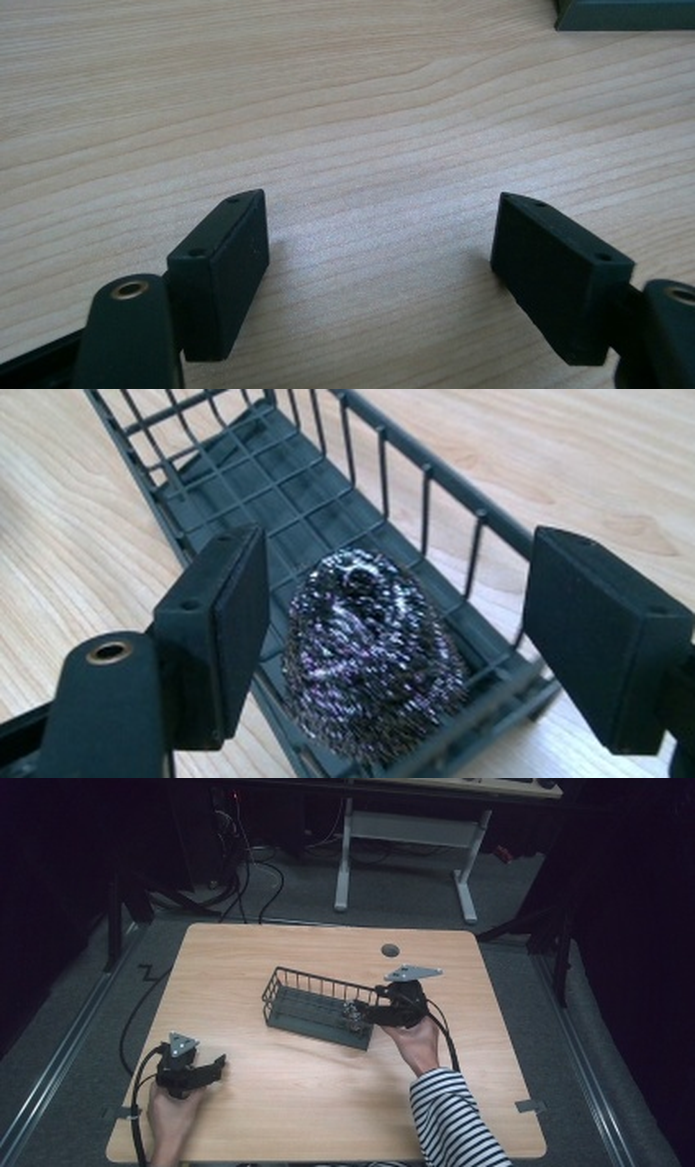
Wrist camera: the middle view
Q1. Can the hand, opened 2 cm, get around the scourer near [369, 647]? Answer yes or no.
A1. No

